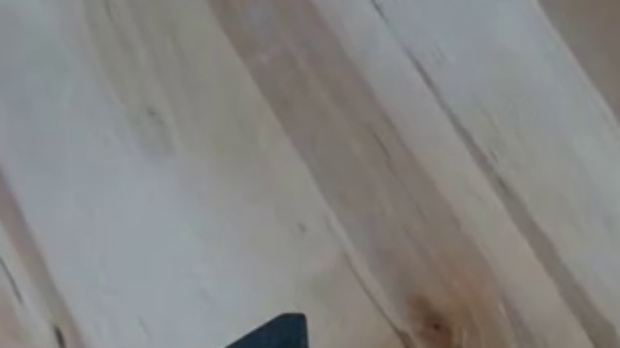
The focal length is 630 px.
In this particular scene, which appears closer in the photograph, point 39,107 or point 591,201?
point 591,201

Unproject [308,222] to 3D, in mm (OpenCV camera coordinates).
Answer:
(0, 15, 189)

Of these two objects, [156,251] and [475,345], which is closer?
[475,345]

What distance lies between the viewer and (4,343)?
7.76 inches

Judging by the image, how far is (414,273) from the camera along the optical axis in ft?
0.593

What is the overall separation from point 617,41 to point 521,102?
0.035 meters

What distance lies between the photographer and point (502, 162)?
18.3 centimetres

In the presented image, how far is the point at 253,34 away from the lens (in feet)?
0.670

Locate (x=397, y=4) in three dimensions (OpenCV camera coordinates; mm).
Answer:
(28, -52, 198)

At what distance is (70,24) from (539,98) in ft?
0.483

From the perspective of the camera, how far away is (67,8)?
21.6cm

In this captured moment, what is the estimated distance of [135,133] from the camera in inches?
8.02

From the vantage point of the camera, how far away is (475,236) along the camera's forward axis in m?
0.180

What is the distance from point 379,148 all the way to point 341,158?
0.040ft

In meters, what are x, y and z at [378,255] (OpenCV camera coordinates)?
(0.021, 0.024, 0.184)

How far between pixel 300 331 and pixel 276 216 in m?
0.091

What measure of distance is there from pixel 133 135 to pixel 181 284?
0.159 feet

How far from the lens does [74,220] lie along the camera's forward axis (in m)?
0.201

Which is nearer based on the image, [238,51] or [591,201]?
[591,201]

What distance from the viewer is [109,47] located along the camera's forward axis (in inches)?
8.30

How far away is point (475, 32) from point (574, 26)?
31mm
